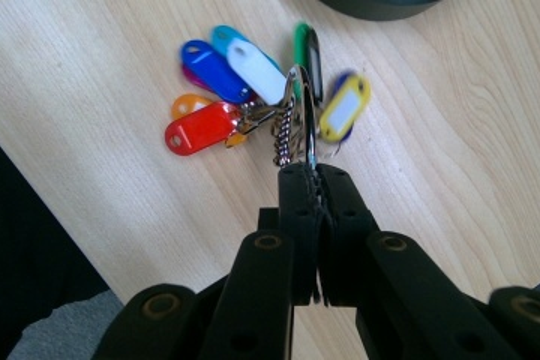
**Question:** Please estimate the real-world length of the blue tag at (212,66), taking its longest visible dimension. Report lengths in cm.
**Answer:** Best guess, 4.8 cm.

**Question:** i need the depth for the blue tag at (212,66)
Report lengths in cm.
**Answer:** About 18.8 cm from the camera.

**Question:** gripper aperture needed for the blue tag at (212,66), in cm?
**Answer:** About 1.7 cm, judging by the image.

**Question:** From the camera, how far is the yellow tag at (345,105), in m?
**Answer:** Roughly 0.213 m from the viewpoint.

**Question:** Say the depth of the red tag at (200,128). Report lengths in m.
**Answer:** 0.192 m or so.

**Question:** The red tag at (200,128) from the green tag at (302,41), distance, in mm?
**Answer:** Just about 81 mm.

